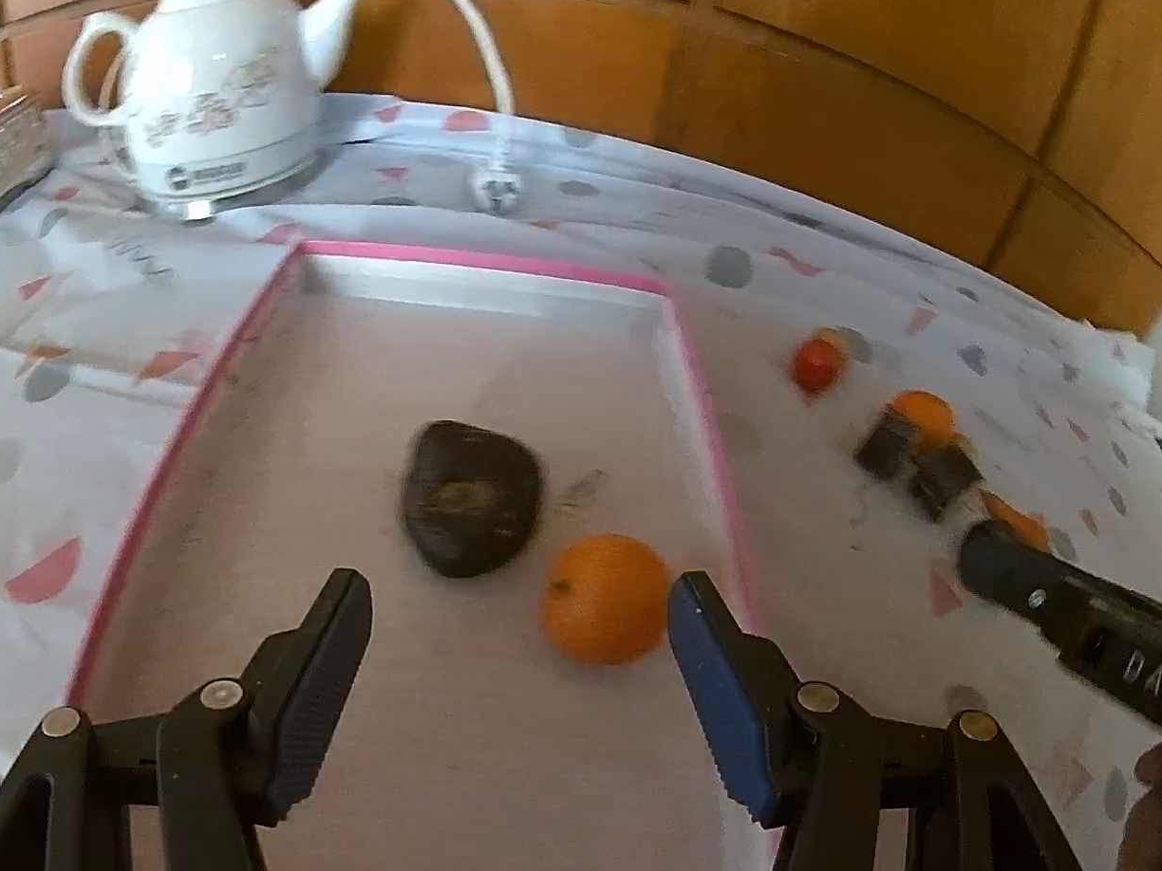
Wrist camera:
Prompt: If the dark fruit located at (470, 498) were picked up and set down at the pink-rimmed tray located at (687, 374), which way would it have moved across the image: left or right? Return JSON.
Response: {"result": "right"}

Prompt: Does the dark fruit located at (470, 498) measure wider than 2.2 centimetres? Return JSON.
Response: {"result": true}

